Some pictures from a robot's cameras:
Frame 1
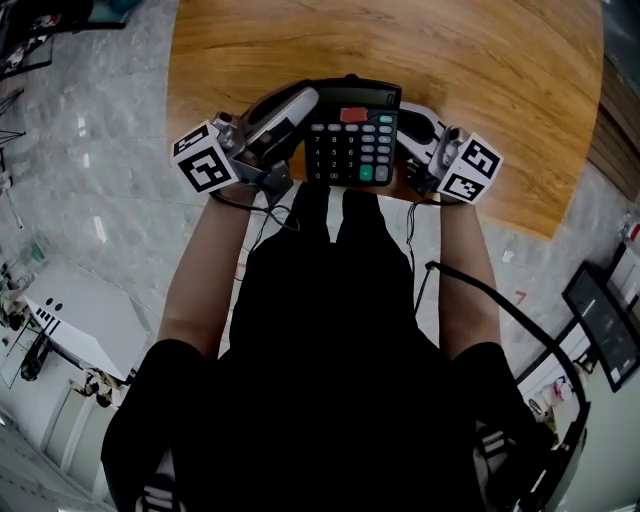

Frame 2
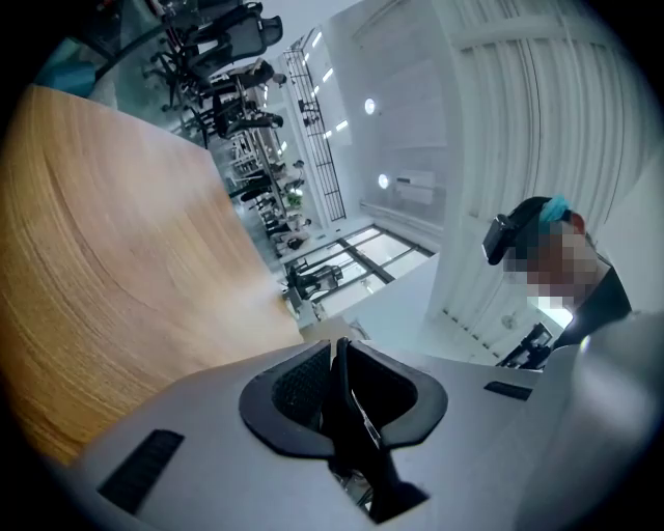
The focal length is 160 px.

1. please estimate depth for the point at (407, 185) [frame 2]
5.04 m
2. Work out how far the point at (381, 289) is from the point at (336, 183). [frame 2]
5.16 m
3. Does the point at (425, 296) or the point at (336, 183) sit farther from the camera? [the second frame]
the point at (336, 183)
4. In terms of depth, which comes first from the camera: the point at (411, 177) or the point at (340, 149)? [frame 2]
the point at (411, 177)
